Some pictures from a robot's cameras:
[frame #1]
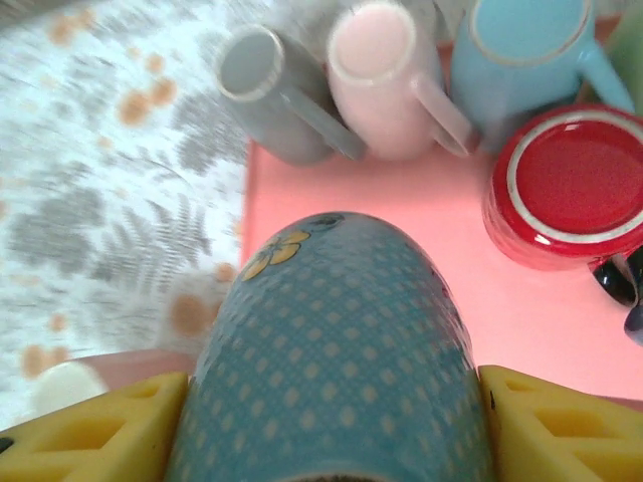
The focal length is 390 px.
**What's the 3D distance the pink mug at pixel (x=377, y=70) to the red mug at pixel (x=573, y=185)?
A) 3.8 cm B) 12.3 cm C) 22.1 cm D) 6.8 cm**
B

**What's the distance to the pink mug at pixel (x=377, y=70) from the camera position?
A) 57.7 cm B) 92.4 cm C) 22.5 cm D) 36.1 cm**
C

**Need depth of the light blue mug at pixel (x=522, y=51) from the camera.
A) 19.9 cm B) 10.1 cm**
A

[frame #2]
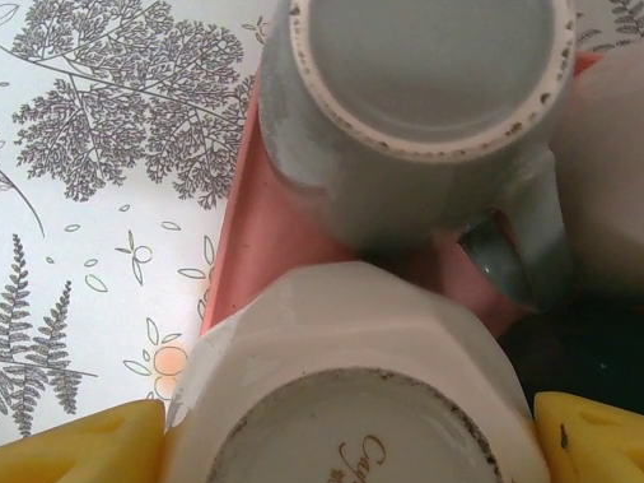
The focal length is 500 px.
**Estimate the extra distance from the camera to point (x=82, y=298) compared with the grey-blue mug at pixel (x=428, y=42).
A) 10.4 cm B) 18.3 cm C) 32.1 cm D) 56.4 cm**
A

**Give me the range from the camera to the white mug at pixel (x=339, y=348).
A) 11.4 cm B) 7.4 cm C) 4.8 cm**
B

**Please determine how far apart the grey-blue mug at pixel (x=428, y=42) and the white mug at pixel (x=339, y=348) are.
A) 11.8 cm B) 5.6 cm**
B

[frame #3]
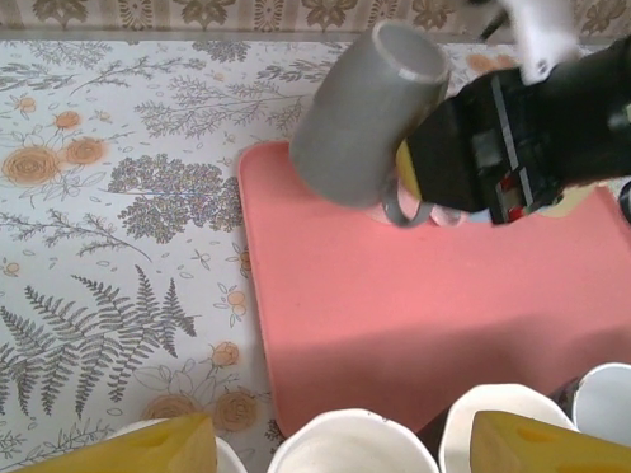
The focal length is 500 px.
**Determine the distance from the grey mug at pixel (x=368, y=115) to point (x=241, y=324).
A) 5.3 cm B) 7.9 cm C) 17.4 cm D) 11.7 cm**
C

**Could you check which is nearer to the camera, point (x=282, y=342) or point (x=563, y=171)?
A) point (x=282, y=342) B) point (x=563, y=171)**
B

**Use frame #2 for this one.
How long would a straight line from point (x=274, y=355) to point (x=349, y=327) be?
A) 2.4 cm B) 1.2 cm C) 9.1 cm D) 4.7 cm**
B

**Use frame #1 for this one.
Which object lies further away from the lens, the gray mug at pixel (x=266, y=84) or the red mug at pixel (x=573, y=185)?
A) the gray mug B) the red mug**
A

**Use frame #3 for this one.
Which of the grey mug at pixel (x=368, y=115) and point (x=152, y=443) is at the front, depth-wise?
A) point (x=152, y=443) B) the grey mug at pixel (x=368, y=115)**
A

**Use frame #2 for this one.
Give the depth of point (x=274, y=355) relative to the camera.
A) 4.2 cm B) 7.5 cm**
B

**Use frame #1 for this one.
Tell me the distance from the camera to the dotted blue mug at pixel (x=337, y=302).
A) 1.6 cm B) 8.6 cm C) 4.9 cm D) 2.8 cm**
B

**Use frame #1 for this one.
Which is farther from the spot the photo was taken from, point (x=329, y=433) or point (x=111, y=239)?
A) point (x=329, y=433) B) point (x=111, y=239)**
B

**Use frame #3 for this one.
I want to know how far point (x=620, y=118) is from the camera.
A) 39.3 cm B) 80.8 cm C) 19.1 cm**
C

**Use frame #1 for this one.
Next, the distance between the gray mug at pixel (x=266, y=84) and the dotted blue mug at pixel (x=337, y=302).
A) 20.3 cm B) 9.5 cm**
A

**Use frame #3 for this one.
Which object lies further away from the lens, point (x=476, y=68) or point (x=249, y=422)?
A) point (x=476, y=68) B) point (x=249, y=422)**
A

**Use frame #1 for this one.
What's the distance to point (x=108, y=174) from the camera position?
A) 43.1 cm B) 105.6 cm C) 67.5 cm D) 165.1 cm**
A

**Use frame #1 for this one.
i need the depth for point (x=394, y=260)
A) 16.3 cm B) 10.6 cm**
B

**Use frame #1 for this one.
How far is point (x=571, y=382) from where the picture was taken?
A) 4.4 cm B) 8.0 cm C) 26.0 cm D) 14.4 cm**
C

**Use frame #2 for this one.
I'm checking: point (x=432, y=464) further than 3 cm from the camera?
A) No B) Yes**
B

